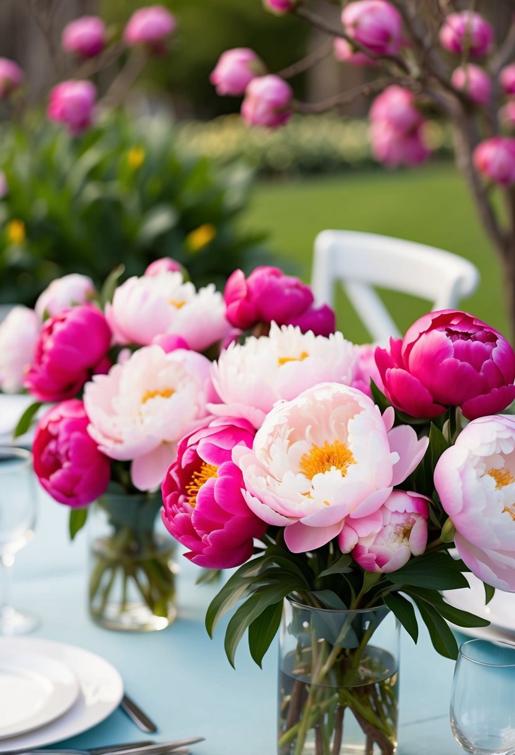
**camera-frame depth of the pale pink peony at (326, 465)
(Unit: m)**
Depth: 1.278 metres.

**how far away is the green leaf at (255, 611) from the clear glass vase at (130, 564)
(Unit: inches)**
Just about 17.7 inches.

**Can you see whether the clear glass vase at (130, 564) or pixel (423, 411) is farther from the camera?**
That would be the clear glass vase at (130, 564).

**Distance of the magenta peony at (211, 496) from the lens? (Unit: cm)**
126.5 centimetres or so.

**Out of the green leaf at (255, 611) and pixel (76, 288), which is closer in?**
I'd say the green leaf at (255, 611).

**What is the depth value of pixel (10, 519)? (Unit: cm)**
That's 168.2 centimetres.

